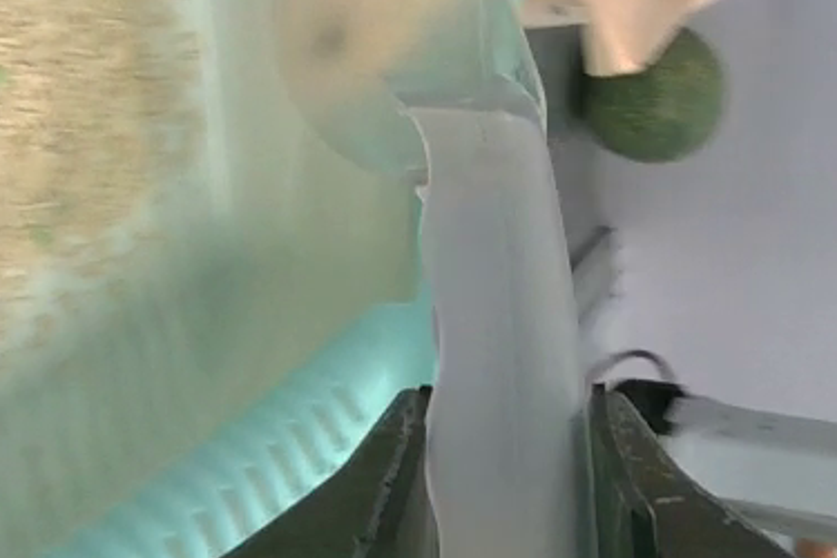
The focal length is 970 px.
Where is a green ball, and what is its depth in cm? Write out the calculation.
Position in the image: (657, 94)
Edges: (593, 135), (725, 74)
Apparent size = √((725 - 593)² + (135 - 74)²) = 145 px
Actual size ≈ 11.8 cm
Depth = focal length × actual size / apparent size = 970 × 11.8 / 145 = 78.9 cm
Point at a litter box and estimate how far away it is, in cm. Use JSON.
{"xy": [237, 458], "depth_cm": 32.3}
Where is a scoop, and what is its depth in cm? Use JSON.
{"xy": [492, 326], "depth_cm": 13.5}
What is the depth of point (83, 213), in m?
0.355
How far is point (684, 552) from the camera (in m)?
0.083
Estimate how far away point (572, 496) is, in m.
0.124
